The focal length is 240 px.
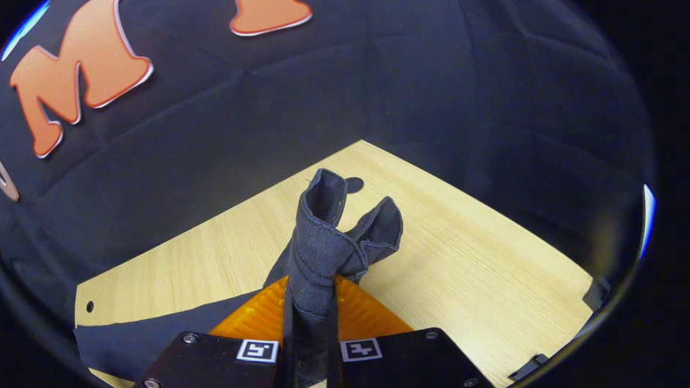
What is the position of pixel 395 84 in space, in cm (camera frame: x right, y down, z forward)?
(14.7, -33.0, 55.8)

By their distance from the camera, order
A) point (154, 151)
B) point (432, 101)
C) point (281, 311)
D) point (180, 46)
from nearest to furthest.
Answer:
point (281, 311) < point (180, 46) < point (154, 151) < point (432, 101)

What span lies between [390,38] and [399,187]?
1.356 feet

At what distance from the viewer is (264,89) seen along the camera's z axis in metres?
0.396

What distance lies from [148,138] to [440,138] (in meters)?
0.779

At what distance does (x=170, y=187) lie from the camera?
0.404 metres

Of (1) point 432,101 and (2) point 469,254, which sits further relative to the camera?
(1) point 432,101

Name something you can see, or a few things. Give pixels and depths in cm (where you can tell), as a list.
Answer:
- jeans (319, 240)
- table (479, 276): 29.1 cm

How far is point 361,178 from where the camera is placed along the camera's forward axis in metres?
0.533

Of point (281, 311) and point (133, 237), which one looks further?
point (133, 237)

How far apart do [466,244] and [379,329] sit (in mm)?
320

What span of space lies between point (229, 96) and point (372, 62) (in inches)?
13.83

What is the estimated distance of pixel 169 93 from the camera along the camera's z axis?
28.8 cm

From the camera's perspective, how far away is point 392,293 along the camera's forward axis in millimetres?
303

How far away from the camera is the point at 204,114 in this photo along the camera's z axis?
1.169 feet

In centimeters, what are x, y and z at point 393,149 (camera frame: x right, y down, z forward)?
(16.1, -16.1, 73.1)

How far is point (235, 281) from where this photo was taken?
356 millimetres

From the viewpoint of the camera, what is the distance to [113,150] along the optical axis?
0.897ft
